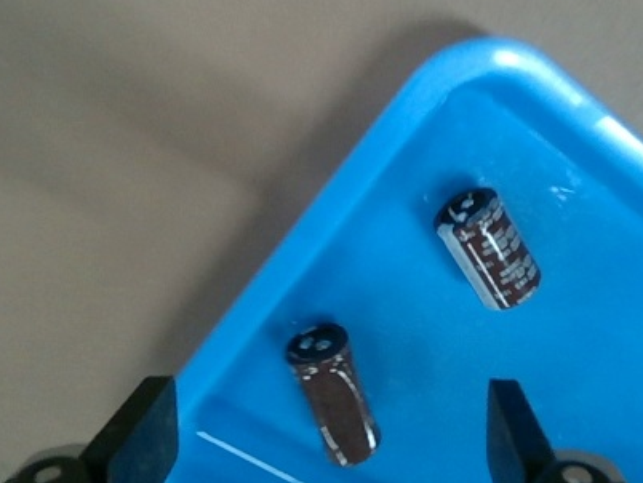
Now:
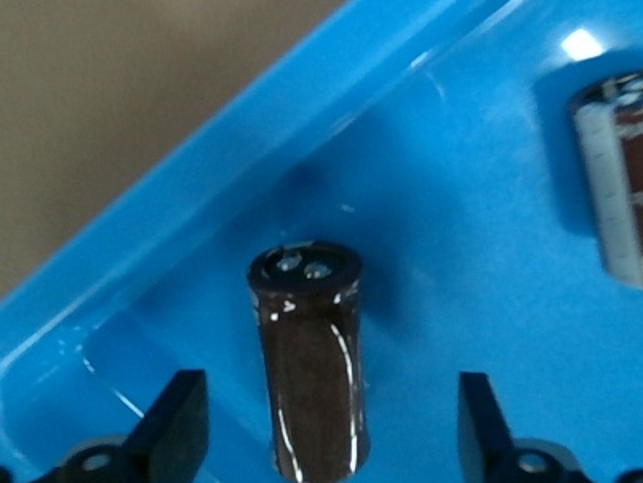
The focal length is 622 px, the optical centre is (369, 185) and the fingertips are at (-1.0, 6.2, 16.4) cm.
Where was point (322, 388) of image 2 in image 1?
[344, 408]
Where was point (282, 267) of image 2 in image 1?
[303, 348]
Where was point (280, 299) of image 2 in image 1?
[308, 367]
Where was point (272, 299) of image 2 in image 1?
[303, 368]
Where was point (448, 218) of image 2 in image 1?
[388, 292]
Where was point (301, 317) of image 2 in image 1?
[321, 374]
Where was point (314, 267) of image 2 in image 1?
[321, 343]
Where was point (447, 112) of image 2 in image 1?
[372, 237]
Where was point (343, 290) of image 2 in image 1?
[340, 351]
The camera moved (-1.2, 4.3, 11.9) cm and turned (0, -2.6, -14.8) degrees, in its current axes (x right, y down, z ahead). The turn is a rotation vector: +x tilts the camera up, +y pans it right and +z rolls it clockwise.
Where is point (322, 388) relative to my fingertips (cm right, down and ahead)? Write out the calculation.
Same point in image 1: (344, 408)
Lens distortion: small
Corrected for the turn = (344, 408) rotated by (0, 2.6, 14.8) degrees = (316, 397)
Shift in y = 397 - 388 = 9 px, too small to triangulate
Depth: about 15.7 cm
Right of the camera = (x - centre x) * depth / focal length = (322 - 369) * 15.7 / 622 = -1.2 cm
Down from the camera = (y - centre y) * depth / focal length = (388 - 185) * 15.7 / 622 = 5.1 cm
From the fingertips = (right, down, depth) - fingertips = (-1.2, 5.1, 15.7) - (-1.0, 6.2, 16.4) = (-0.2, -1.1, -0.7) cm
If I closed now, would that point be between the fingertips? maybe
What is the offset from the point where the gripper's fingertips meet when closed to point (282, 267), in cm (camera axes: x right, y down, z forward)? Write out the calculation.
Same point in image 1: (303, 348)
Lens distortion: small
Corrected for the turn = (303, 348) rotated by (0, 2.6, 14.8) degrees = (292, 329)
Shift in y = 329 - 267 = 62 px
Pixels from centre = 329 - 185 = 144 px
Depth = (focal length * move down - pixels from centre * move ahead) / shift = (622 * 4.3 - 144 * 11.9) / 62 = (2674.6 - 1713.6) / 62 = 961 / 62 = 15.5 cm
Right of the camera = (x - centre x) * depth / focal length = (282 - 369) * 15.5 / 622 = -2.2 cm
Down from the camera = (y - centre y) * depth / focal length = (267 - 185) * 15.5 / 622 = 2.0 cm
From the fingertips = (right, down, depth) - fingertips = (-2.2, 2.0, 15.5) - (-1.0, 6.2, 16.4) = (-1.2, -4.2, -0.9) cm
If I closed now, would that point be between the fingertips? no
